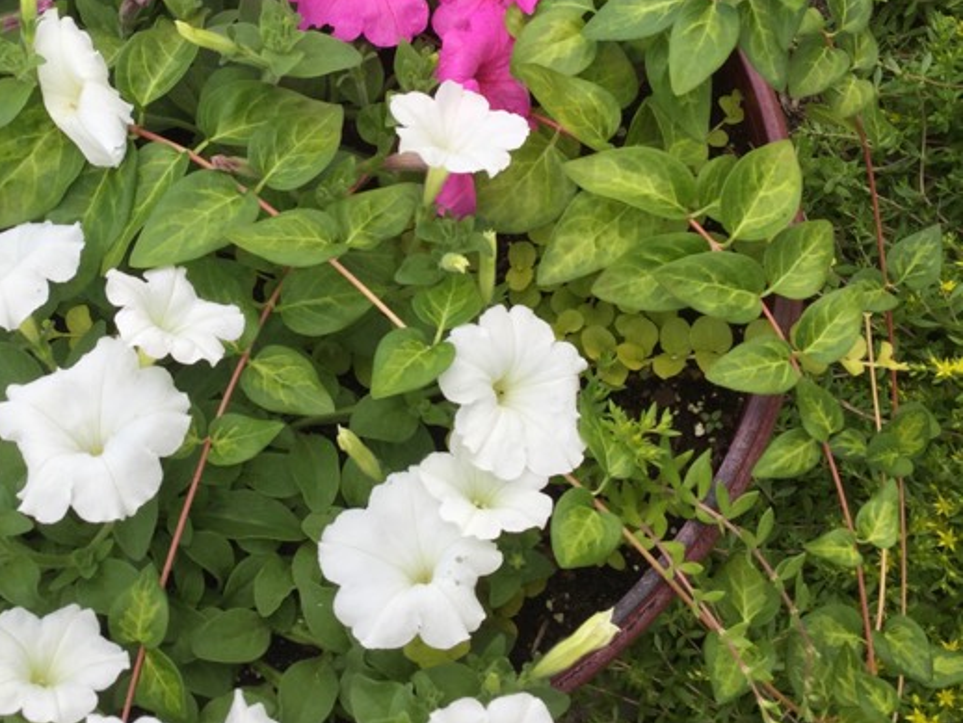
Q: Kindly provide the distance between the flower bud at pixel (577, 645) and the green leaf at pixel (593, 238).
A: approx 18.7 centimeters
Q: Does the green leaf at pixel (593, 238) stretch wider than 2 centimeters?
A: yes
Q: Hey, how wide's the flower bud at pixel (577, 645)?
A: Approximately 1.0 centimeters.
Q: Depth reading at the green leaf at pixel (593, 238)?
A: Somewhere near 91.7 centimeters.
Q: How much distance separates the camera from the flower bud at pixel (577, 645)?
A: Around 80.6 centimeters.
